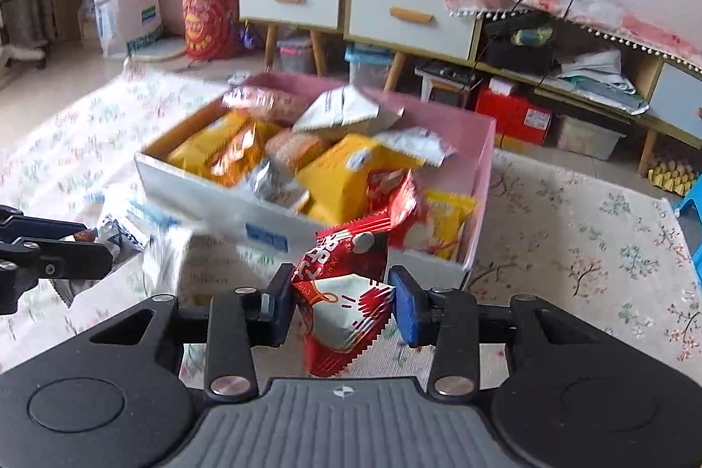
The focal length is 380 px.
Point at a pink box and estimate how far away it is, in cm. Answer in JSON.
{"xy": [241, 219], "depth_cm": 24.4}
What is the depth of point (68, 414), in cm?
3.9
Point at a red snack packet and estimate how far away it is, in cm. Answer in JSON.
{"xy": [347, 309], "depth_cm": 11.8}
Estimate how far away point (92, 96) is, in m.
0.452
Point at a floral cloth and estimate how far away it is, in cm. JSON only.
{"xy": [601, 249], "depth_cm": 27.7}
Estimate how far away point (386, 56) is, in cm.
114.1
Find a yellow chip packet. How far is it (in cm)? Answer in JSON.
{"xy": [333, 177], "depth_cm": 25.7}
